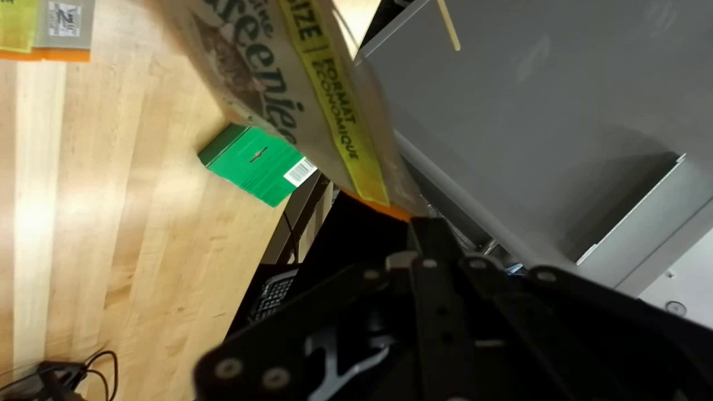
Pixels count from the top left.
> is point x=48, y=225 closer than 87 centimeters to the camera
yep
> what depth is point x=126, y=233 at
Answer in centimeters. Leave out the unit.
41.1
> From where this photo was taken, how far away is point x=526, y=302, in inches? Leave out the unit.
4.0
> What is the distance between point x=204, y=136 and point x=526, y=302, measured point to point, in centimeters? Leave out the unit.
35.5
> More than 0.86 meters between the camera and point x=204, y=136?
nope
